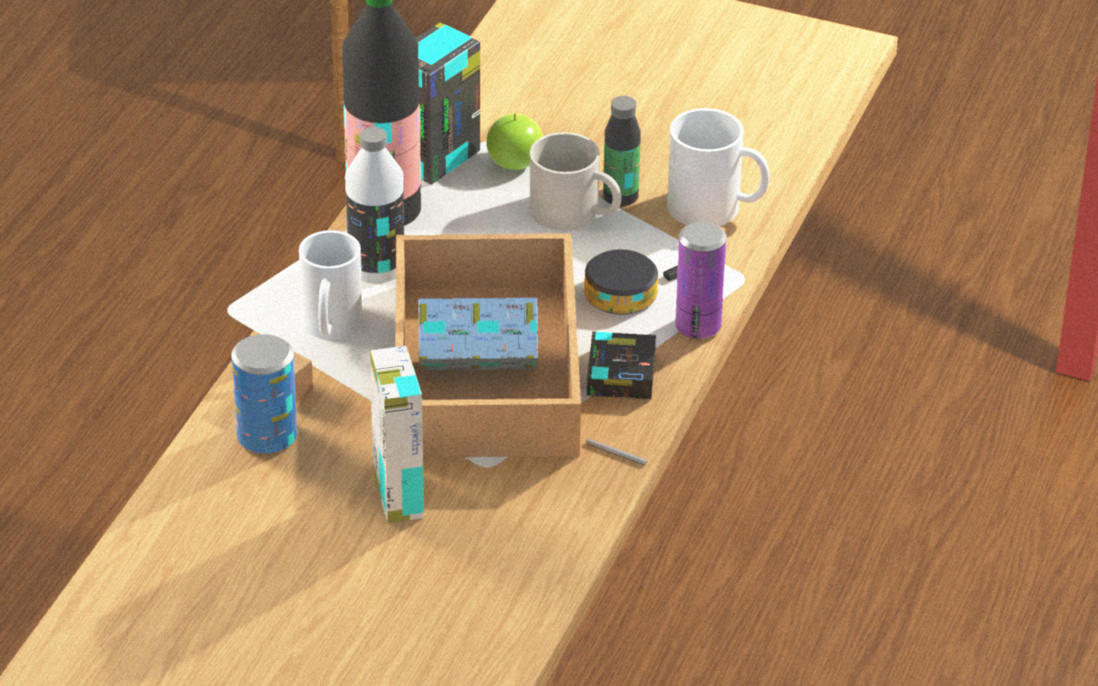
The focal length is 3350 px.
1. What distance separates the box seen at (478,333) from the camera? In m, please. No need to be exact.
Roughly 3.7 m
2. If I'm looking through this camera, how far away is the point at (438,590)? In m, please. No need to be exact.
Roughly 3.5 m
3. How far is the mug seen at (567,182) from where the picture was taken? In m, please. No need to be exact.
Roughly 3.9 m
4. How far back from the lens is the point at (753,318)? In m, please. No need to be exact.
Roughly 5.3 m
